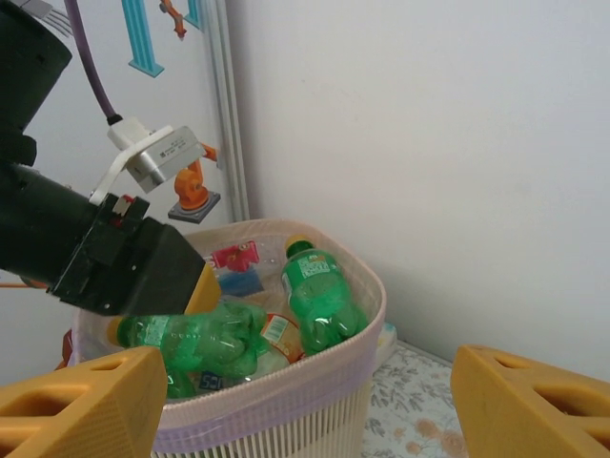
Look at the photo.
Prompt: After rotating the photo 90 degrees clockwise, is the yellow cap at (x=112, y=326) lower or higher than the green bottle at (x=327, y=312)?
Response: Higher

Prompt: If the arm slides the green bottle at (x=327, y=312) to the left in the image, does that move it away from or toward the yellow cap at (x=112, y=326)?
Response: Toward

